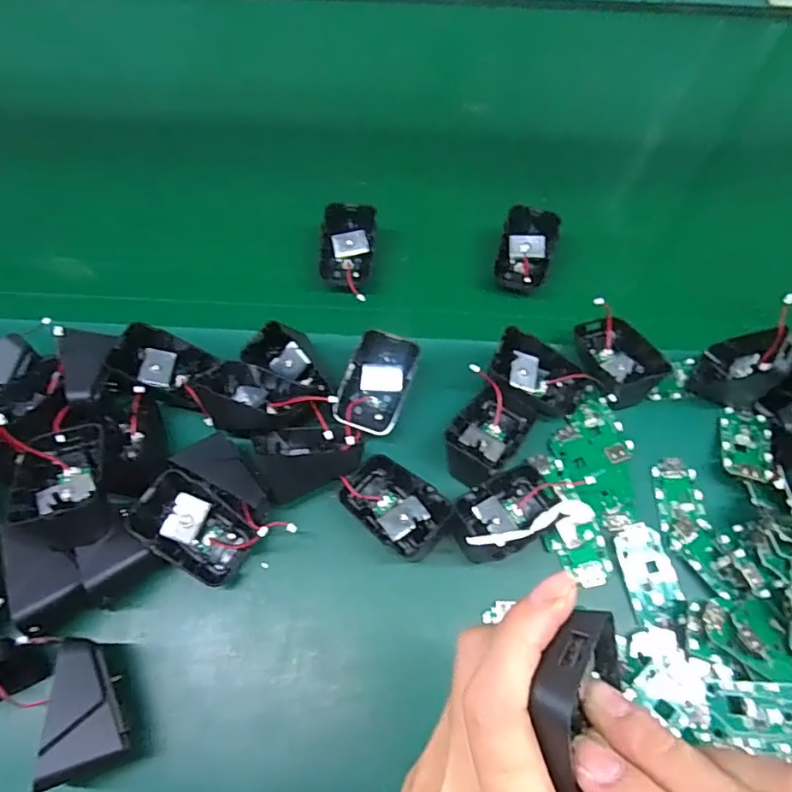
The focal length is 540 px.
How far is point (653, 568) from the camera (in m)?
0.337
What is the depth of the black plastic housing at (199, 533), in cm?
33.8
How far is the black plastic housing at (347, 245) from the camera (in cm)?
45.1
